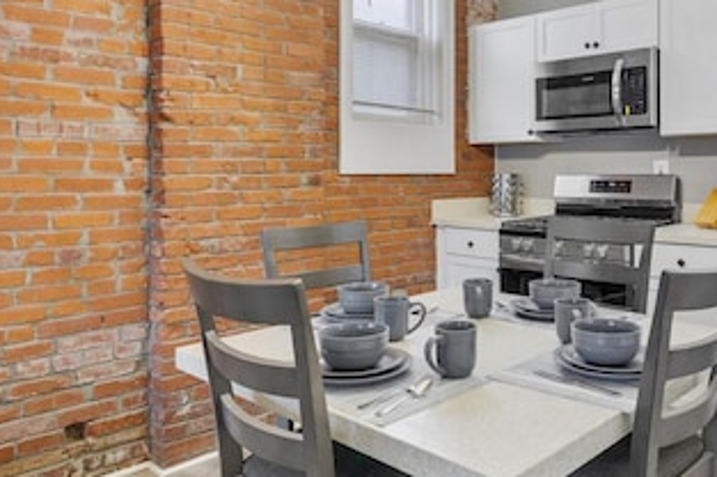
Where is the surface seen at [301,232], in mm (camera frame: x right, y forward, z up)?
(-167, 2147, 27)

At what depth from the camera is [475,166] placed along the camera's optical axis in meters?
4.18

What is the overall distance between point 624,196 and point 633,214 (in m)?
0.12

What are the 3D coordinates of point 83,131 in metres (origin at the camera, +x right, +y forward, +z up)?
(-1.03, 2.69, 0.43)

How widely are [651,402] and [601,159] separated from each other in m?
2.81

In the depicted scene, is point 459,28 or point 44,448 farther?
point 459,28

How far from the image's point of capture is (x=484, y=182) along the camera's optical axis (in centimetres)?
426

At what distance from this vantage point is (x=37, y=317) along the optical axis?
2.65 m

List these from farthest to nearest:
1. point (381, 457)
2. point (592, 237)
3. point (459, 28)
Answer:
point (459, 28) → point (592, 237) → point (381, 457)

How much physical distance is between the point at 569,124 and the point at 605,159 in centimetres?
41

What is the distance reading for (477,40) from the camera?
391cm

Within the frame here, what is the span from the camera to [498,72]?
381 centimetres

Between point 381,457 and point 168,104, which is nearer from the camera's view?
point 381,457

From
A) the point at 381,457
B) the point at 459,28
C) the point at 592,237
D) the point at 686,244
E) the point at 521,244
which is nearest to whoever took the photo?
the point at 381,457

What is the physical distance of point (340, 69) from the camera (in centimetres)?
341

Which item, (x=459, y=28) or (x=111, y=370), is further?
(x=459, y=28)

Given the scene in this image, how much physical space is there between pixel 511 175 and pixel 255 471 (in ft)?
9.68

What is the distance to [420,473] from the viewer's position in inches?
40.7

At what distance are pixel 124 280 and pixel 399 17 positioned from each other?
83.2 inches

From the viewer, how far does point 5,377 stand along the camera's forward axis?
261 cm

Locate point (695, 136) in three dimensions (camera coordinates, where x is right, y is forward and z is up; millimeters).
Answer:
(1798, 3159, 540)

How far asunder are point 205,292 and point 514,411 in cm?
63

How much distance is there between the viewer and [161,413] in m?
2.88
